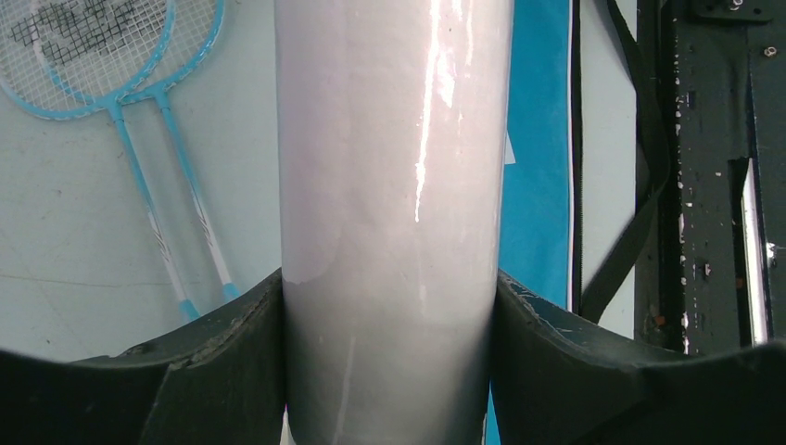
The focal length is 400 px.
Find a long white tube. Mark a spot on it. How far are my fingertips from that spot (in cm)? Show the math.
Where the fingertips would meet: at (390, 271), depth ≈ 14.9 cm
Long white tube: at (394, 67), depth ≈ 8.1 cm
Ahead = object depth − fingertip depth = 8.1 − 14.9 = -6.8 cm
Right of the fingertips ≈ 0.1 cm
Down from the fingertips ≈ -5.0 cm
Distance = √(ahead² + right² + down²) = √((-6.8)² + 0.1² + (-5.0)²) = 8.4 cm
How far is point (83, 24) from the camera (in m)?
0.400
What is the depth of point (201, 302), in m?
0.324
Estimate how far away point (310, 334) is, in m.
0.098
